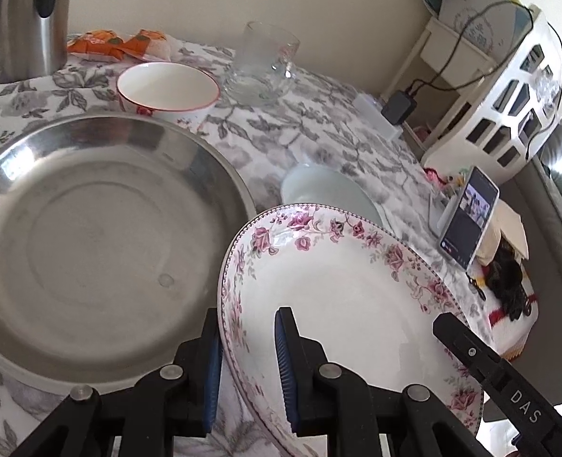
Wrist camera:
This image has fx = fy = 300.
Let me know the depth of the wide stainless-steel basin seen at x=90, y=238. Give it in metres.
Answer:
Looking through the camera, the wide stainless-steel basin seen at x=90, y=238 is about 0.184 m away.
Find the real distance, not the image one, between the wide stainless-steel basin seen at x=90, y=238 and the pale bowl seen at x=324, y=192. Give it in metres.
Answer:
The pale bowl seen at x=324, y=192 lies at a distance from the wide stainless-steel basin seen at x=90, y=238 of about 0.228 m.
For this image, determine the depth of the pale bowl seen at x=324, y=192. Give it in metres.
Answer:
The distance from the camera to the pale bowl seen at x=324, y=192 is 0.308 m.
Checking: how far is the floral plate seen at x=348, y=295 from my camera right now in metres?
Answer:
From where the picture was taken, the floral plate seen at x=348, y=295 is about 0.191 m away.
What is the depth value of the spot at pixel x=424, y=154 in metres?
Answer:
The camera sees the spot at pixel x=424, y=154 at a depth of 0.551 m.
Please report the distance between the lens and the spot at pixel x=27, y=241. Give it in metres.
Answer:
In camera coordinates, the spot at pixel x=27, y=241 has a depth of 0.157 m.
